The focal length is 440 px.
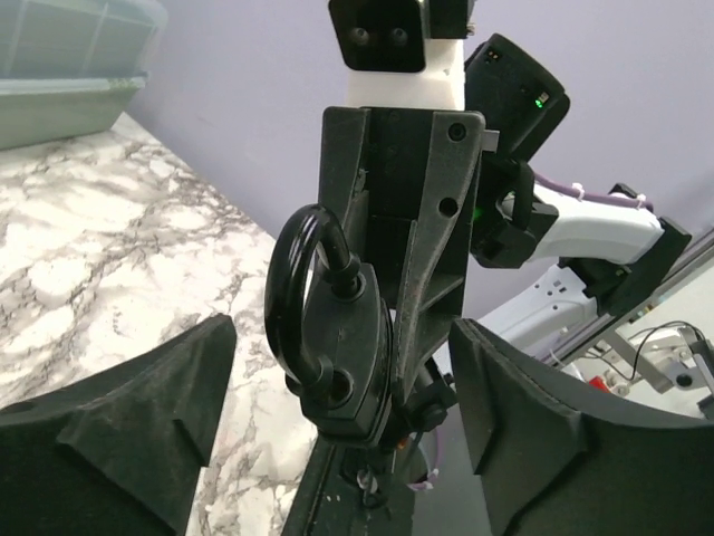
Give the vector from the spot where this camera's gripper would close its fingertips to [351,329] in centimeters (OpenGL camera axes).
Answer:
(0.4, 0.1, 1.1)

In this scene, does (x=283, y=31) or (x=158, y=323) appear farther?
(x=283, y=31)

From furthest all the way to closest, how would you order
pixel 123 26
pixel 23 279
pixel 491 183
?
1. pixel 123 26
2. pixel 23 279
3. pixel 491 183

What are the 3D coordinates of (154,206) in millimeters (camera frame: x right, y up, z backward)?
(-304, 99, -641)

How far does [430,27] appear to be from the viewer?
193mm

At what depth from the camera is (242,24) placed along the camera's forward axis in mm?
723

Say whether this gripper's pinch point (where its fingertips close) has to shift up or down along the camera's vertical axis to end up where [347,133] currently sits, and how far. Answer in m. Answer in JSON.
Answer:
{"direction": "up", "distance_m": 0.082}

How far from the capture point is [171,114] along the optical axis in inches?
31.56

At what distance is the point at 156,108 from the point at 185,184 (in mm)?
182

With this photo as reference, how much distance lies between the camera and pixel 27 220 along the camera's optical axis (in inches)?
18.52

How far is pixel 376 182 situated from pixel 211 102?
0.682 m

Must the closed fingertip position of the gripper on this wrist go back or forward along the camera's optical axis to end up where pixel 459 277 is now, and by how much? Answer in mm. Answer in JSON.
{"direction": "forward", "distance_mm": 61}

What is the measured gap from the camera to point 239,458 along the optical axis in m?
0.441

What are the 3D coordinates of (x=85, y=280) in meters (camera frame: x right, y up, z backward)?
(-0.297, -0.008, -0.467)

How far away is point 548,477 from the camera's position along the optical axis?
72 millimetres

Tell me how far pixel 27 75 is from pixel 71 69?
63 mm

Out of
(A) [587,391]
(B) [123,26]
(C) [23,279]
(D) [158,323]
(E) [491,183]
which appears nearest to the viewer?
(A) [587,391]

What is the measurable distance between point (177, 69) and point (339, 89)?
296 millimetres

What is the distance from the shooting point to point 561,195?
0.386 m

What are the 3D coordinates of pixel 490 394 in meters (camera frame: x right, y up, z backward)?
(0.031, -0.029, -0.104)

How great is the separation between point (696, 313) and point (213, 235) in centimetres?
338.6

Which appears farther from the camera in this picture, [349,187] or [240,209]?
[240,209]

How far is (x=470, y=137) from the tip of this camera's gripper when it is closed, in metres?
0.099

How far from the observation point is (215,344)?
0.129 metres

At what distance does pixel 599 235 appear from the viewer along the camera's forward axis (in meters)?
0.407

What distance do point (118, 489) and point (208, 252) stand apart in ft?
1.985

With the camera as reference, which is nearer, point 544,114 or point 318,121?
point 544,114
